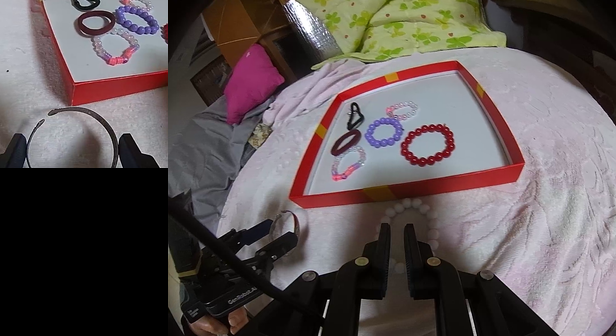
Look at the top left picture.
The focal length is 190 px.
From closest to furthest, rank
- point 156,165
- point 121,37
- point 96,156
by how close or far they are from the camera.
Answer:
point 156,165 → point 96,156 → point 121,37

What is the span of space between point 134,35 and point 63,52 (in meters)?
0.093

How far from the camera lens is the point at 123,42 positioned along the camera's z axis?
21.3 centimetres

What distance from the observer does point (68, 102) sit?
0.169m

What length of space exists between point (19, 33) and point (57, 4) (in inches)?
2.91

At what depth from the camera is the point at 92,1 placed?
26.1cm

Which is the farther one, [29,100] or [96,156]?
[29,100]

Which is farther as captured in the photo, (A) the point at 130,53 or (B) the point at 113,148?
(A) the point at 130,53

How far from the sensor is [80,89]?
0.144 meters

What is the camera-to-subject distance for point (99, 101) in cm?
17.1

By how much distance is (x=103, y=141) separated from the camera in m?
0.150

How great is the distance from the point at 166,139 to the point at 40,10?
226 millimetres

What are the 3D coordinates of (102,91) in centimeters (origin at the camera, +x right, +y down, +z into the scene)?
(1.5, 0.6, 15.5)

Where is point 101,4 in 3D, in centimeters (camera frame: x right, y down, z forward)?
(2.6, -11.5, 25.9)

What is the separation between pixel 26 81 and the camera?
17.9 cm

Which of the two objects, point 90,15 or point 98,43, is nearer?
point 98,43

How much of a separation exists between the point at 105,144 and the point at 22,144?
6.8 centimetres

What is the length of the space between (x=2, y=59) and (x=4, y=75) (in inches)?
0.96

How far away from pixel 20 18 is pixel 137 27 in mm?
155

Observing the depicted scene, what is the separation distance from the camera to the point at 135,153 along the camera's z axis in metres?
0.097

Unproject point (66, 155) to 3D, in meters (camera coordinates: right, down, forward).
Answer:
(-0.013, 0.056, 0.140)

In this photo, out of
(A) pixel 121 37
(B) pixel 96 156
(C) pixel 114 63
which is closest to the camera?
(B) pixel 96 156

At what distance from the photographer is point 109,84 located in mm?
150
